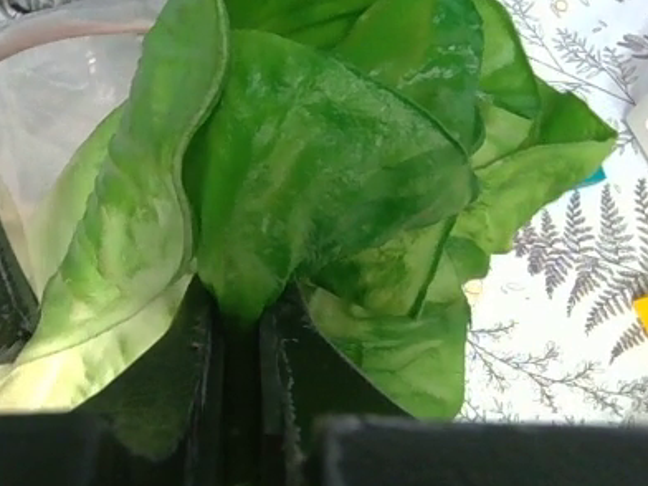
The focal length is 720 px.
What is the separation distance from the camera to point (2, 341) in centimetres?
14.4

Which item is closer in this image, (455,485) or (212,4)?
(455,485)

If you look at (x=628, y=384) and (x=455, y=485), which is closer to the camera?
(x=455, y=485)

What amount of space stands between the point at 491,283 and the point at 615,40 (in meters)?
0.16

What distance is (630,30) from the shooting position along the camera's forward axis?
42.7 cm

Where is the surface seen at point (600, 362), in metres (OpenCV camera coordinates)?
(0.140, 0.060, 0.385)

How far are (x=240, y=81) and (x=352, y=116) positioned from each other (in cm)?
2.0

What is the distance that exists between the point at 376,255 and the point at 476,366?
0.26m

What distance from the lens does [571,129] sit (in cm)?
17.8

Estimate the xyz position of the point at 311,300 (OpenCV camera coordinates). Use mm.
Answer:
(-3, 10, 135)

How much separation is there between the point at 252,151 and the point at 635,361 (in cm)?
32.6

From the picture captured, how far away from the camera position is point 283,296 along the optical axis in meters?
0.12

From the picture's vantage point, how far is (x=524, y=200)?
17.2 centimetres

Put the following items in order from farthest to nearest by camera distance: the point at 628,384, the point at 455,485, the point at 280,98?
the point at 628,384 > the point at 280,98 > the point at 455,485

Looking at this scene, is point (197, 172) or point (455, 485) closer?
point (455, 485)

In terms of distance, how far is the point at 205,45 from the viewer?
0.390 ft

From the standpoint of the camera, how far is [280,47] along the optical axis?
0.390 ft

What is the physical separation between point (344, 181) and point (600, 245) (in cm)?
31.3

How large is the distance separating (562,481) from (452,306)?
0.412ft

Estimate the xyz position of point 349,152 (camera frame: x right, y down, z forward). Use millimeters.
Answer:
(4, -15, 120)

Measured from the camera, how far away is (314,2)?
14.3 centimetres

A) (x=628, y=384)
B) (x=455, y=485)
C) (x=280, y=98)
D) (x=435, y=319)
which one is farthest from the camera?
(x=628, y=384)

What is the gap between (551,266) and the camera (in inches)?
15.48
